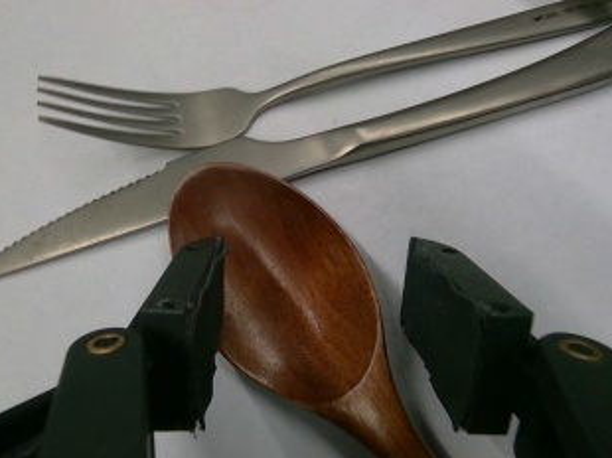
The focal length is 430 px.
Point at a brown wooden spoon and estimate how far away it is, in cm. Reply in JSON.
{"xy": [289, 287], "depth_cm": 9.2}
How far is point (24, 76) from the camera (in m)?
0.162
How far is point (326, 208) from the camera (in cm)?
12.2
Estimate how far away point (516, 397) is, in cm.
6.7
